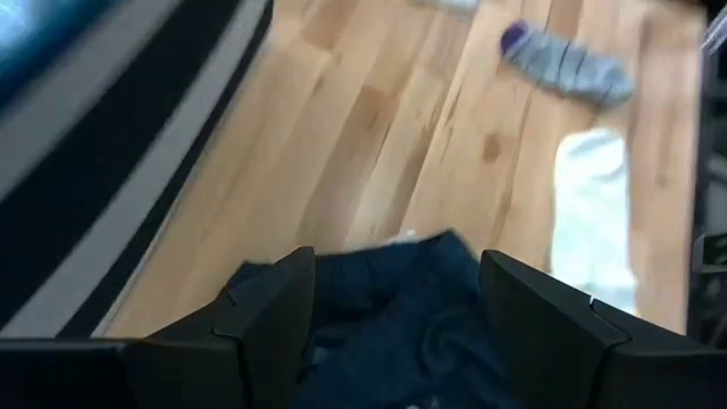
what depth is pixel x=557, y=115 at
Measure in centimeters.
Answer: About 43.8 centimeters from the camera.
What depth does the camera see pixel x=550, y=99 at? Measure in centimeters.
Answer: Depth: 44.3 centimeters.
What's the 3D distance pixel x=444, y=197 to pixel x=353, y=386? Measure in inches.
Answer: Straight line: 7.8 inches.
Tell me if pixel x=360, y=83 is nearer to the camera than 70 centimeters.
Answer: yep
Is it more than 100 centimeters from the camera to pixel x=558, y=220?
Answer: nope
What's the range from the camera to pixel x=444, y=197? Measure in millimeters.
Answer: The camera is 376 millimeters from pixel x=444, y=197.
